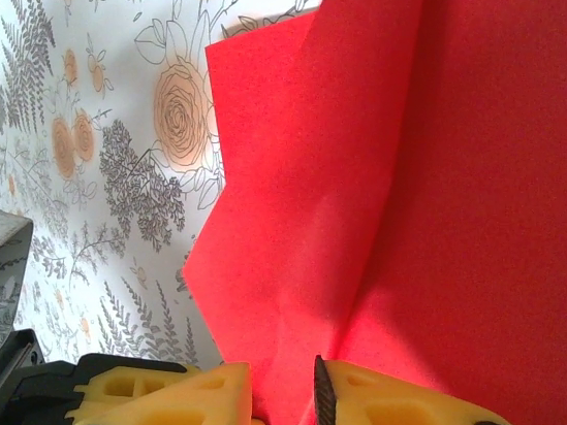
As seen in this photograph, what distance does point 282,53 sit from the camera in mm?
110

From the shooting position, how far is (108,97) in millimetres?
200

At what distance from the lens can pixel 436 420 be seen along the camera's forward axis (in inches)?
2.50

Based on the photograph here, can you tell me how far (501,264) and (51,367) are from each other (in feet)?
0.474

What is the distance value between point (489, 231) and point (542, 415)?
1.53 inches

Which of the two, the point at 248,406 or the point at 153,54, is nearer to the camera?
the point at 248,406

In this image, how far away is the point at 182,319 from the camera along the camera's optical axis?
0.184 metres

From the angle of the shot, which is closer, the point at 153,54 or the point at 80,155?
the point at 153,54

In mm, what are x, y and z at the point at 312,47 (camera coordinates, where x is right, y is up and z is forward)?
(7, 38, 94)

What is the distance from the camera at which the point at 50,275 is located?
34.6cm

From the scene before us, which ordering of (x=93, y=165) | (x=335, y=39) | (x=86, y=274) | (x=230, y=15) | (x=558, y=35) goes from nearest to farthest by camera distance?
1. (x=558, y=35)
2. (x=335, y=39)
3. (x=230, y=15)
4. (x=93, y=165)
5. (x=86, y=274)

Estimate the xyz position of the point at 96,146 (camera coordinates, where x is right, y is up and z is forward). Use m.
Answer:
(-0.103, 0.036, 0.222)

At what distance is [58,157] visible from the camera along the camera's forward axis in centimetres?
27.3

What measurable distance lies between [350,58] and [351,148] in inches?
0.78

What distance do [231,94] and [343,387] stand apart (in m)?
0.092

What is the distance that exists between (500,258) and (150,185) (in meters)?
0.149

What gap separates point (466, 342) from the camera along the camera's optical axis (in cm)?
9.0

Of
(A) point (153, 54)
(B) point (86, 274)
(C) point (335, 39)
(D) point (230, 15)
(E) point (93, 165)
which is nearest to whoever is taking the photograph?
(C) point (335, 39)

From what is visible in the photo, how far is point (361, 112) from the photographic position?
93 mm

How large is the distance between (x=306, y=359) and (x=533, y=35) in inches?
3.82

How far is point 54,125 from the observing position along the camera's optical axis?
266 mm

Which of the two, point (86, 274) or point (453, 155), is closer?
point (453, 155)

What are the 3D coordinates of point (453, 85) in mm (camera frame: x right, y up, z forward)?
(35, 26, 83)
